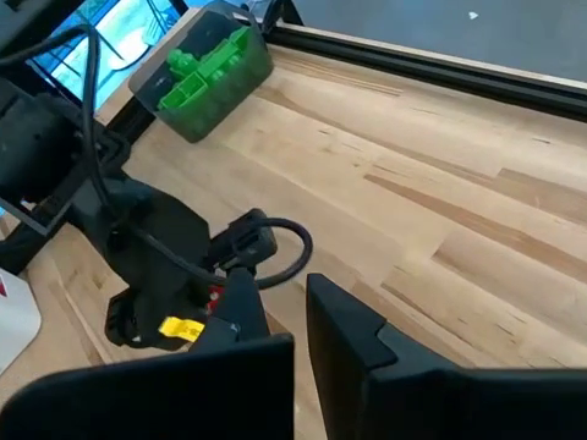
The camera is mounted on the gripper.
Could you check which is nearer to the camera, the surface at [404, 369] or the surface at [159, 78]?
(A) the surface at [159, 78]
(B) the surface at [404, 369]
(B)

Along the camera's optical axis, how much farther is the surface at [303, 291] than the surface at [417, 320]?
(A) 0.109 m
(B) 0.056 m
(B)

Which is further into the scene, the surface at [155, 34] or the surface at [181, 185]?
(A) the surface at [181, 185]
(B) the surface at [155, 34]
(B)

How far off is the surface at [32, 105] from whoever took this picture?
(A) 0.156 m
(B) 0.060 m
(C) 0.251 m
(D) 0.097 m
(C)

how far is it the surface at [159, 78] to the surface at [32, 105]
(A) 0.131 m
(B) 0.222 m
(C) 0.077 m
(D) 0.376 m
(D)

